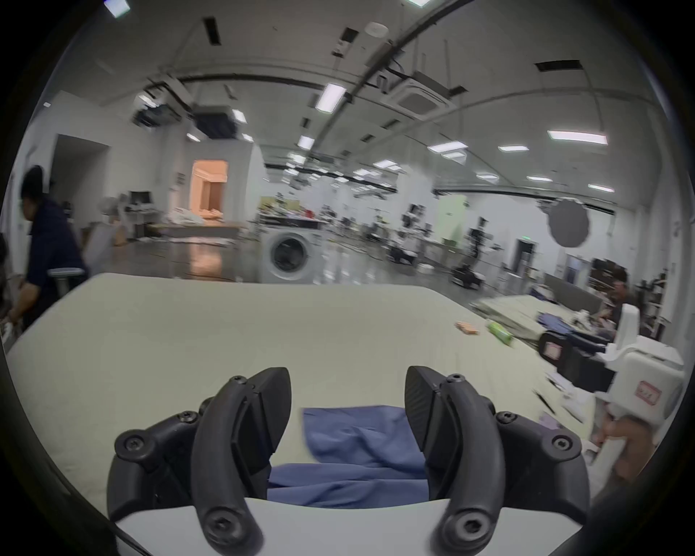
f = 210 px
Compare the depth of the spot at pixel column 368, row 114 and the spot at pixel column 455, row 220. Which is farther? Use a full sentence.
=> Comparing how far the spot at pixel column 368, row 114 and the spot at pixel column 455, row 220 are from the camera, the farther is the spot at pixel column 368, row 114.
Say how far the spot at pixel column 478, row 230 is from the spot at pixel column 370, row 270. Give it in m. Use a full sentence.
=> The real-world distance between the spot at pixel column 478, row 230 and the spot at pixel column 370, row 270 is approximately 2.44 meters.
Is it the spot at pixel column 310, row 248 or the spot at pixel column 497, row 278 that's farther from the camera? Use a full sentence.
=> In this photo, of the spot at pixel column 310, row 248 and the spot at pixel column 497, row 278, the more distant one is the spot at pixel column 497, row 278.
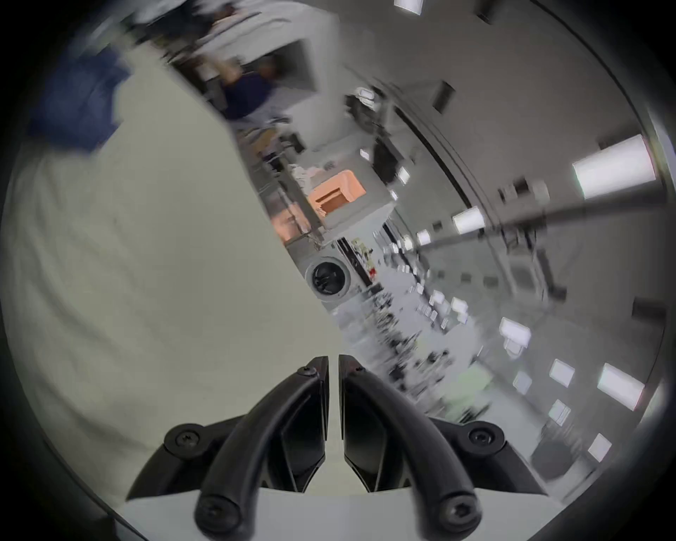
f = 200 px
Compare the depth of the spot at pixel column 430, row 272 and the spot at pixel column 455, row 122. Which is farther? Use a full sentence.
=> Comparing how far the spot at pixel column 430, row 272 and the spot at pixel column 455, row 122 are from the camera, the farther is the spot at pixel column 430, row 272.
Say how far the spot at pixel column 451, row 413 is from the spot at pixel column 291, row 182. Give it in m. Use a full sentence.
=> The real-world distance between the spot at pixel column 451, row 413 and the spot at pixel column 291, row 182 is approximately 5.45 meters.
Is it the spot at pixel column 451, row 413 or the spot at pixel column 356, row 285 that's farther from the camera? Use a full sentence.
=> In this photo, of the spot at pixel column 451, row 413 and the spot at pixel column 356, row 285, the more distant one is the spot at pixel column 451, row 413.
